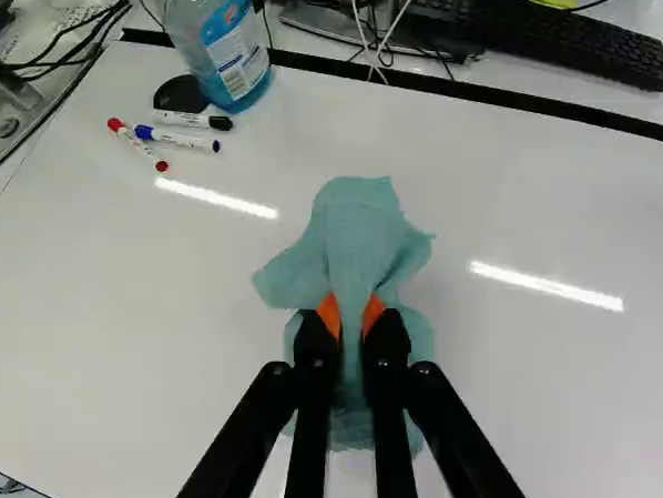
point-to-point distance the black keyboard located at [527, 30]–the spot at [212, 11]: 43.3 cm
distance between the spot at [230, 29] and the spot at [436, 3]: 30.9 cm
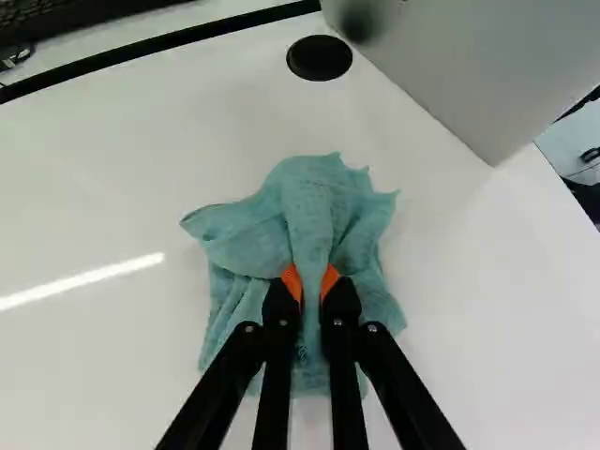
point-to-point distance the spot at [482, 42]–the green towel located at [313, 202]: 18.6 cm
distance between the spot at [478, 209] and the spot at [520, 226]: 4.1 cm
